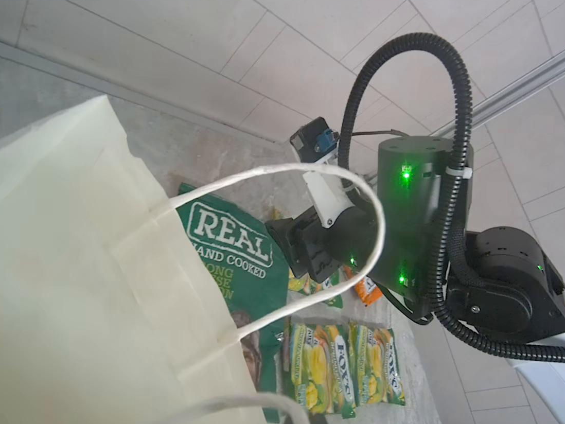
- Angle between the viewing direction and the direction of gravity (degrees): 51
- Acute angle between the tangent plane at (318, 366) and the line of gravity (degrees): 88
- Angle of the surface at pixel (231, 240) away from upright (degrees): 88
